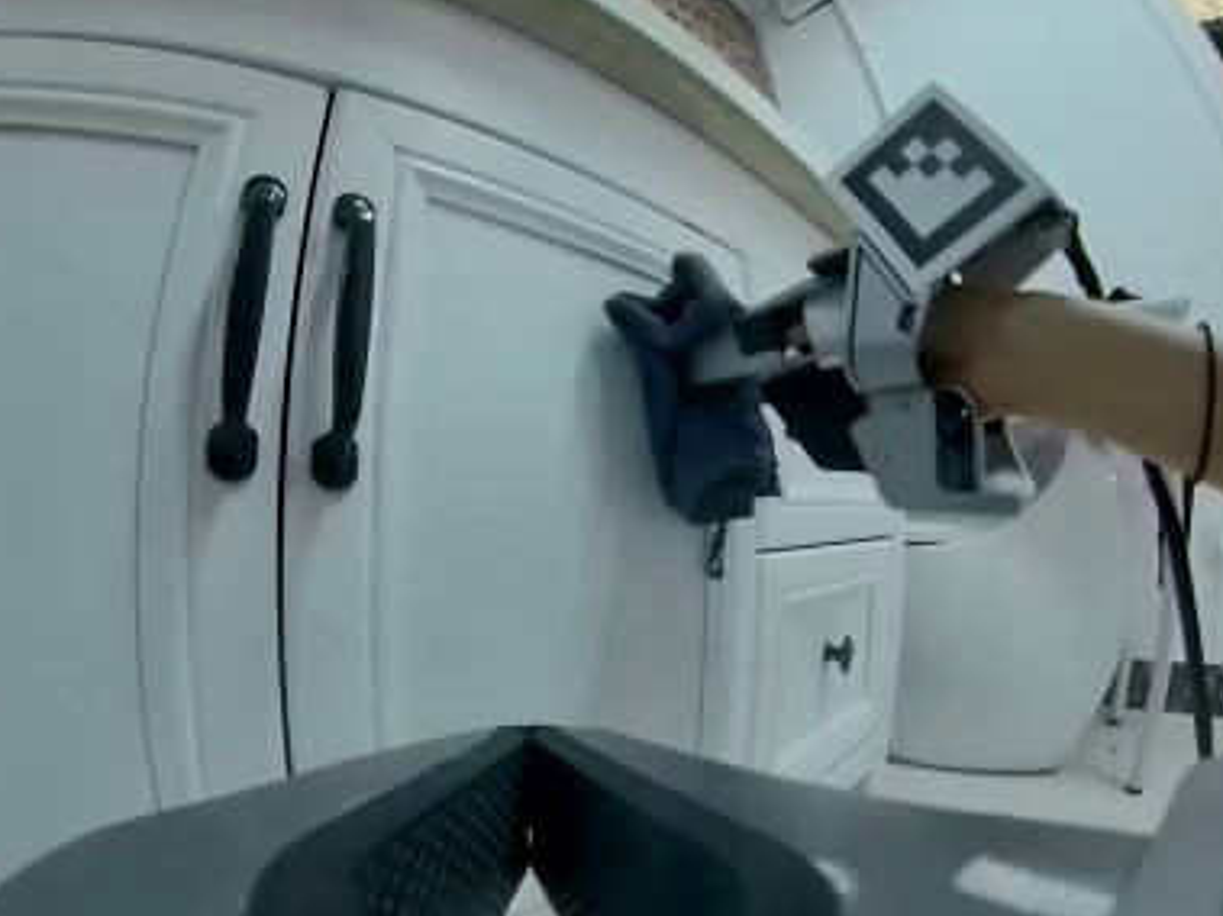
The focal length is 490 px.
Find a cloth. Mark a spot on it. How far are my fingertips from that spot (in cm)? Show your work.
Where the fingertips would meet: at (581, 727), depth ≈ 11.0 cm
Cloth: at (711, 440), depth ≈ 25.9 cm
Forward = object depth − fingertip depth = 25.9 − 11.0 = 14.9 cm
Right of the fingertips ≈ 8.2 cm
Down from the fingertips ≈ -8.9 cm
Distance = √(forward² + right² + down²) = √(14.9² + 8.2² + (-8.9)²) = 19.2 cm
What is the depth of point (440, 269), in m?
0.203
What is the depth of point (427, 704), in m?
0.192
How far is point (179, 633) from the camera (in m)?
0.142
